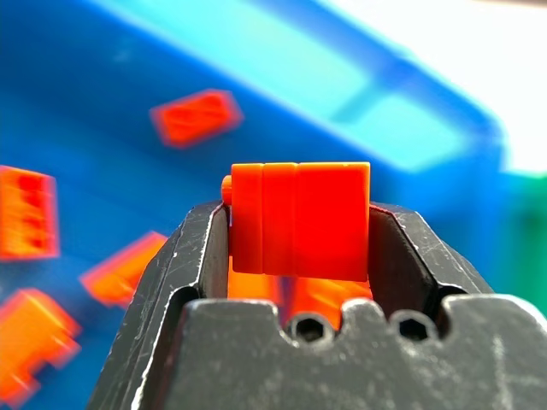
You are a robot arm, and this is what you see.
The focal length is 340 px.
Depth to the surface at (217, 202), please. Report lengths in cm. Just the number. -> 10.3
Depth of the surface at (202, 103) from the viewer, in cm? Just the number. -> 18.2
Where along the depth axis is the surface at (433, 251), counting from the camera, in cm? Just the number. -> 6.9
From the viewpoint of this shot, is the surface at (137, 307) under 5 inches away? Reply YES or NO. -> YES
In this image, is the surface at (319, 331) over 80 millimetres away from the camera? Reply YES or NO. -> NO
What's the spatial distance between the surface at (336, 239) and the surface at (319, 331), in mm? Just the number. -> 36
